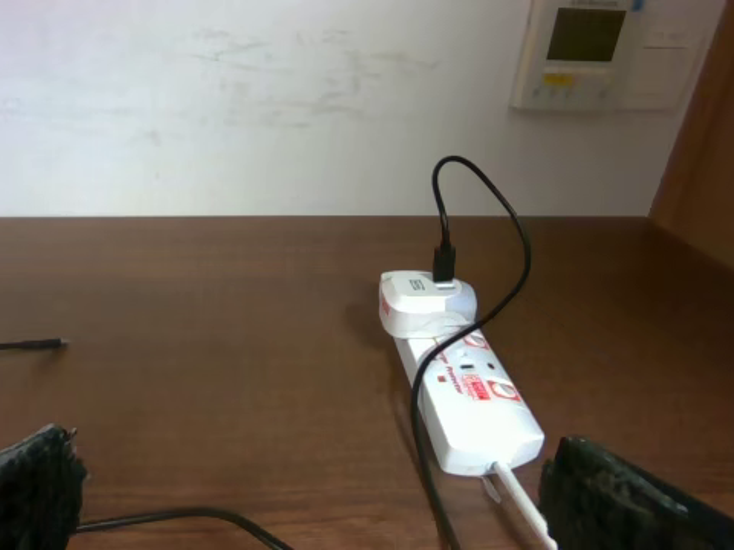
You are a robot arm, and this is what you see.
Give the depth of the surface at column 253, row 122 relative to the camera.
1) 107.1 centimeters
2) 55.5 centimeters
2
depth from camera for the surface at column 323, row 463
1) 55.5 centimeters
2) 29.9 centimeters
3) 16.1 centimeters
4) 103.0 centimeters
2
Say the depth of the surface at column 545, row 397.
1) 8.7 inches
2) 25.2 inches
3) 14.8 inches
3
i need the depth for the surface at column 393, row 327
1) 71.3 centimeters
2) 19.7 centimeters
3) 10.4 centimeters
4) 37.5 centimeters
4
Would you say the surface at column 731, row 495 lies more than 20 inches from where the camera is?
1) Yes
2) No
2
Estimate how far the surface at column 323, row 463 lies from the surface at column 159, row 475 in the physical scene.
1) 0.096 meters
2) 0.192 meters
1
